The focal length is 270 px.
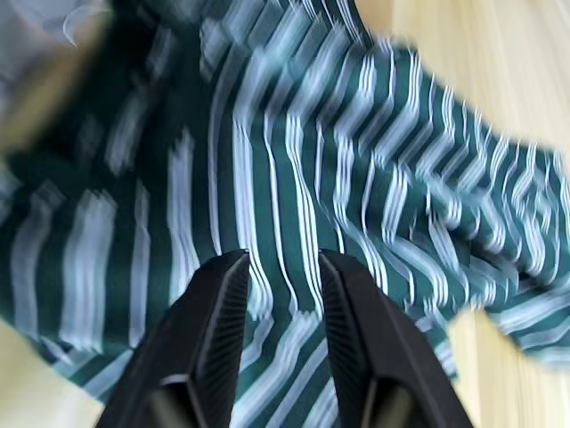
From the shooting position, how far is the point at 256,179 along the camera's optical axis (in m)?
0.176

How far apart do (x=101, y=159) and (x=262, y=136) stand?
0.100 metres

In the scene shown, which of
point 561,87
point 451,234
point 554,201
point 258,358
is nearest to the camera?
point 258,358

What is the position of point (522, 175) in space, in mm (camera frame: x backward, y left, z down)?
(-268, -236, -54)

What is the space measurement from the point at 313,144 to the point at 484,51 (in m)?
0.325

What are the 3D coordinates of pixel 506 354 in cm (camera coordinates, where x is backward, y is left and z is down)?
(-20.2, -16.6, 9.4)

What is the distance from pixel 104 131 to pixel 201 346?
163mm

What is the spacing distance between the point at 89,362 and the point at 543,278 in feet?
1.080

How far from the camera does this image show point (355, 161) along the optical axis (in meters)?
0.208

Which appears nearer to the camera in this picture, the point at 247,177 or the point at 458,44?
the point at 247,177

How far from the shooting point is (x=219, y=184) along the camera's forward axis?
17.0cm

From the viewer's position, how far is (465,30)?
352 millimetres

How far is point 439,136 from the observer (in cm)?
24.1

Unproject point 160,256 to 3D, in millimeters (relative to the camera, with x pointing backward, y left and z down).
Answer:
(-148, 68, 15)

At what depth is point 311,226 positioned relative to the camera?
17.6 cm

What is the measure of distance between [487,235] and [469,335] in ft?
0.265

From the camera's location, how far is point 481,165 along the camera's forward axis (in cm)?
25.1

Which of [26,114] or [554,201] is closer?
[26,114]

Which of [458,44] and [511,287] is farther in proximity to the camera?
[458,44]

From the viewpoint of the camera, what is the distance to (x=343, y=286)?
7.0cm

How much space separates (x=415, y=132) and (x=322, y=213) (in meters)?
0.124

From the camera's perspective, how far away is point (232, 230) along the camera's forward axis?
6.39 inches

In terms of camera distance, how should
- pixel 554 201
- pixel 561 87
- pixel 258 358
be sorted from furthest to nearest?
pixel 561 87, pixel 554 201, pixel 258 358
